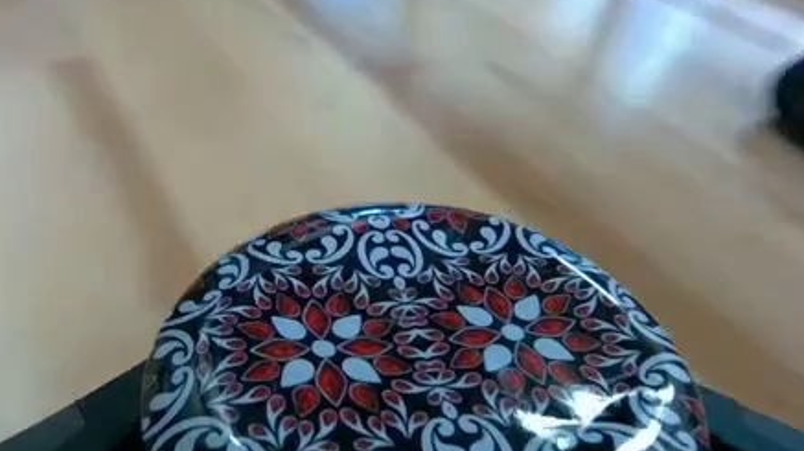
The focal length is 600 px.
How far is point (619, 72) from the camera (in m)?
0.262
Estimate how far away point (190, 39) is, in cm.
25.3
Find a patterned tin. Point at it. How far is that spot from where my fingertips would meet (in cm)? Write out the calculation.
Where the fingertips would meet: pixel (406, 361), depth ≈ 10.9 cm
Patterned tin: pixel (427, 387), depth ≈ 6.6 cm
Ahead = object depth − fingertip depth = 6.6 − 10.9 = -4.3 cm
Right of the fingertips ≈ -0.2 cm
Down from the fingertips ≈ -0.4 cm
Straight-line distance = √(ahead² + right² + down²) = √((-4.3)² + (-0.2)² + (-0.4)²) = 4.3 cm
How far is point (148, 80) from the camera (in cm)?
22.6
